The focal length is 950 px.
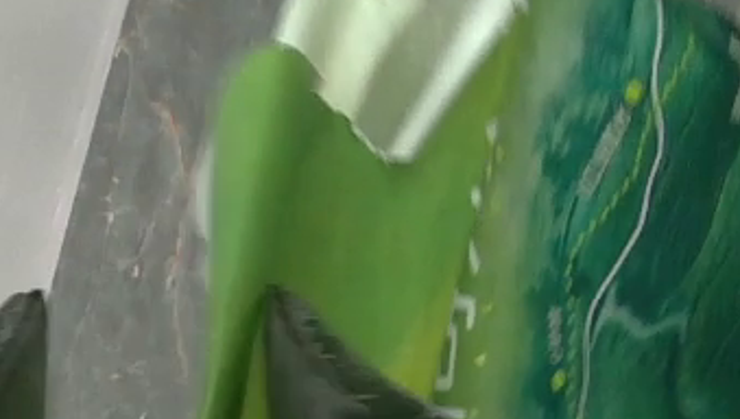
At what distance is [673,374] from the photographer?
302 millimetres

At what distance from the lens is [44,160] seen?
63.1 cm

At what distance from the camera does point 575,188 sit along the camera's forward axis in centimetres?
28.3

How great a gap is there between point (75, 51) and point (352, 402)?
22.72 inches

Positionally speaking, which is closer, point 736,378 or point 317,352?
point 317,352

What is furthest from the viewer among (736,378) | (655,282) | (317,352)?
(736,378)

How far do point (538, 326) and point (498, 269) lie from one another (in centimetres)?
2.0

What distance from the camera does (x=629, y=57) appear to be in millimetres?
289

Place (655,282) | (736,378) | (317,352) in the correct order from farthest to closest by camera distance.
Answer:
(736,378) → (655,282) → (317,352)

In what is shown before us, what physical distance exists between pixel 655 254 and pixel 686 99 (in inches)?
1.84

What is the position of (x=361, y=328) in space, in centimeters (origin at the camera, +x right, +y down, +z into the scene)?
(-0.3, 2.7, 21.6)

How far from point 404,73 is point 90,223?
17.38 inches

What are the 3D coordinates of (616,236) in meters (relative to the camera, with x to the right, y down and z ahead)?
(0.068, 0.008, 0.291)

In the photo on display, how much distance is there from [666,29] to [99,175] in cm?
43.2

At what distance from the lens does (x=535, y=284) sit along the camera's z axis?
0.274 metres

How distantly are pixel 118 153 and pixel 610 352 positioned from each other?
0.417m

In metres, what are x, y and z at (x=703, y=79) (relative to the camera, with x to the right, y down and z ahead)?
(0.096, -0.039, 0.306)

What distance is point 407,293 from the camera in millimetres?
234

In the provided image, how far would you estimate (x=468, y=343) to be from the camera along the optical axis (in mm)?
258

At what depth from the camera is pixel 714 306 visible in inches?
12.49

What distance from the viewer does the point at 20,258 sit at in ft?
2.092

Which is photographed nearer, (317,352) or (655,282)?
(317,352)
